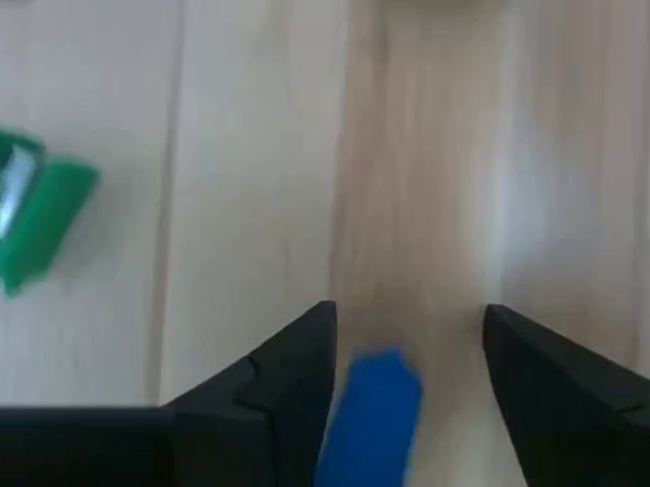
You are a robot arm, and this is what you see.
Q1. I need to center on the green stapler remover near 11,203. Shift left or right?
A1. left

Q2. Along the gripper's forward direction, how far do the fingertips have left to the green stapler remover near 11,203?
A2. around 0.3 inches

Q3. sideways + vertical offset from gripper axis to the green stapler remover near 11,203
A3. left by 3.9 inches; up by 1.1 inches

